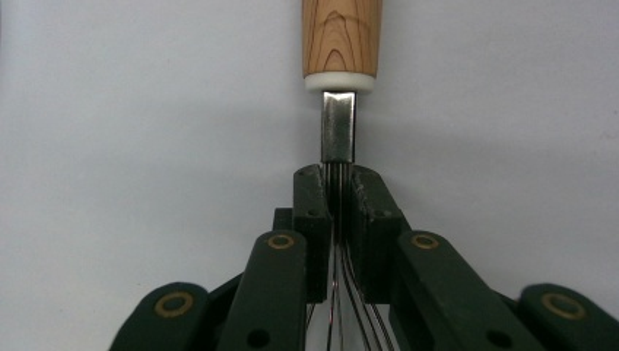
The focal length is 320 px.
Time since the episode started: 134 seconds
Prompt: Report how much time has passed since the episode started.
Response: 134 seconds

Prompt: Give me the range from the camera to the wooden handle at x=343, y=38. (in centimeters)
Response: The camera is 7.8cm from the wooden handle at x=343, y=38.

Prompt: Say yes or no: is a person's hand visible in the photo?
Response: No, none is visible

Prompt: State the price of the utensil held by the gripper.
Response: Can't tell from the photo

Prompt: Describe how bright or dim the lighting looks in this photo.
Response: Fairly dim and even

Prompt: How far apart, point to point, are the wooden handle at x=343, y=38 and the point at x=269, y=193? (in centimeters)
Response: roughly 5.9cm

